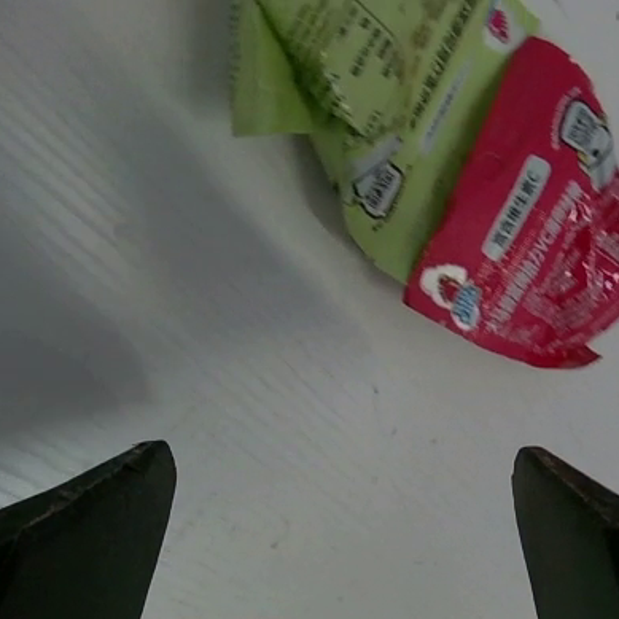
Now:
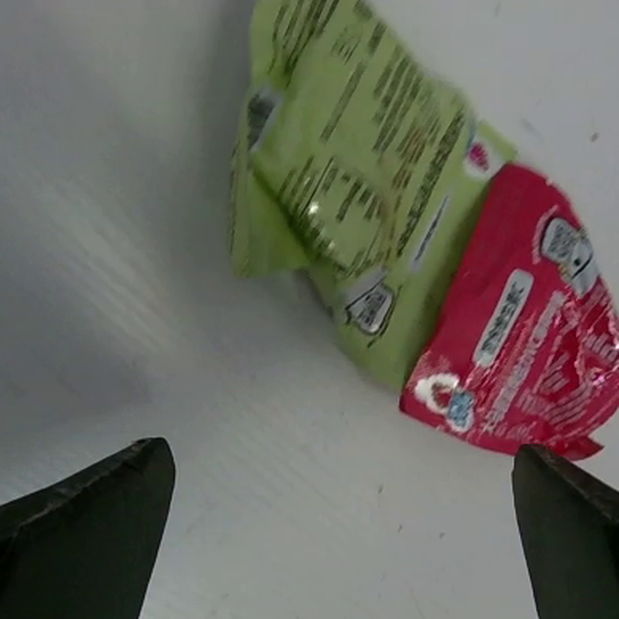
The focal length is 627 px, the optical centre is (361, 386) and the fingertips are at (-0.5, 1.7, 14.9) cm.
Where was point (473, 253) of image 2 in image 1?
[489, 134]
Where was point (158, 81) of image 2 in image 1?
out of view
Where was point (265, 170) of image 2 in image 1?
[274, 5]
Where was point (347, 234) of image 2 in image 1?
[363, 92]
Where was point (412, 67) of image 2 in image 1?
out of view
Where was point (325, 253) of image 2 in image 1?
[337, 114]
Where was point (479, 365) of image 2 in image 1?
[488, 258]
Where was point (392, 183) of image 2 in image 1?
[412, 39]
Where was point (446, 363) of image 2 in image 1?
[454, 255]
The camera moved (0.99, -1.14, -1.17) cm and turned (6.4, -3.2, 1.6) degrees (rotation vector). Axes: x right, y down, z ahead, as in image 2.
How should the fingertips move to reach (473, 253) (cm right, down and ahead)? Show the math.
Same point in image 1: (489, 134)
Lens distortion: small
Corrected for the turn = (489, 134) rotated by (-6.4, 3.2, -1.6) degrees = (514, 206)
Disparity in y = 206 − 253 = -47 px
Pixels from centre = 206 − 386 = -180 px
Depth = (focal length × move down − pixels from centre × move ahead) ÷ disparity = (627 × (-1.14) − (-180) × (-1.17)) ÷ (-47) = (-714.78 − 210.6) ÷ (-47) = -925.38 ÷ (-47) = 19.7 cm
Right of the camera = (x − centre x) × depth ÷ focal length = (473 − 361) × 19.7 ÷ 627 = 3.5 cm
Down from the camera = (y − centre y) × depth ÷ focal length = (253 − 386) × 19.7 ÷ 627 = -4.2 cm
From the fingertips = (right, down, depth) − fingertips = (3.5, -4.2, 19.7) − (-0.5, 1.7, 14.9) = (4.0, -5.9, 4.8) cm
Would the fingertips close on that exact spot? no
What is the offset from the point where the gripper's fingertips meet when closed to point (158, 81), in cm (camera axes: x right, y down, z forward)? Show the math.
Same point in image 1: out of view, so can't triangulate
Depth by eye ≈ 14.8 cm
Right of the camera = (x − centre x) × depth ÷ focal length = (158 − 361) × 14.8 ÷ 627 = -4.8 cm
Down from the camera = (y − centre y) × depth ÷ focal length = (81 − 386) × 14.8 ÷ 627 = -7.2 cm
From the fingertips = (right, down, depth) − fingertips = (-4.8, -7.2, 14.8) − (-0.5, 1.7, 14.9) = (-4.3, -8.9, -0.1) cm
Would the fingertips close on that exact spot? no
